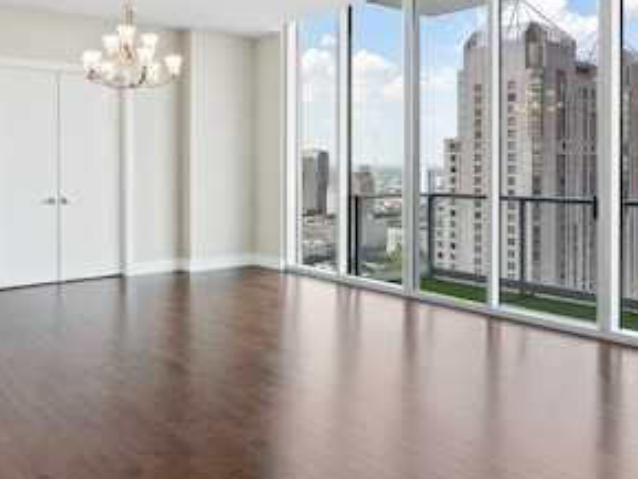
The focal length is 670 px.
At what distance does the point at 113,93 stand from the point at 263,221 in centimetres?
234

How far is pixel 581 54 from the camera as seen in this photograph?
499 centimetres

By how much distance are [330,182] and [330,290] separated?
1278 millimetres

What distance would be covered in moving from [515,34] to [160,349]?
3766 mm

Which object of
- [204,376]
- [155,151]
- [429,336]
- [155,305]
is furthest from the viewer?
[155,151]

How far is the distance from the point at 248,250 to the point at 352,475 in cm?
582

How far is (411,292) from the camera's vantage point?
656cm

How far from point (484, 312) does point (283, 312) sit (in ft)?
5.69

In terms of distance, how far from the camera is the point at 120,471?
307 centimetres

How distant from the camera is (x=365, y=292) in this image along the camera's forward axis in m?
6.89

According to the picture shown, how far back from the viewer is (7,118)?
22.7 feet

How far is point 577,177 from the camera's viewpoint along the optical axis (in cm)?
523

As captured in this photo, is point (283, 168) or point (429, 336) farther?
point (283, 168)

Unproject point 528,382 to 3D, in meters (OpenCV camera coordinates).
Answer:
(1.26, 0.83, 4.11)

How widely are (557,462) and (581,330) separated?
2.27 metres

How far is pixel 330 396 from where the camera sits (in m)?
3.94

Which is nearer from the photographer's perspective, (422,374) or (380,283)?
(422,374)

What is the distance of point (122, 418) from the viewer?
366 cm

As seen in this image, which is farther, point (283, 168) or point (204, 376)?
point (283, 168)

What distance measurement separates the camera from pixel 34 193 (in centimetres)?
721

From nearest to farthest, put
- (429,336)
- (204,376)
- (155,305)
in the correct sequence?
1. (204,376)
2. (429,336)
3. (155,305)

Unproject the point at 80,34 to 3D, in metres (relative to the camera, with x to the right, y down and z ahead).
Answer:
(-2.59, -2.25, 7.22)

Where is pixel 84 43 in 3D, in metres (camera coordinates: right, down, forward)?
(-2.55, -2.16, 7.26)
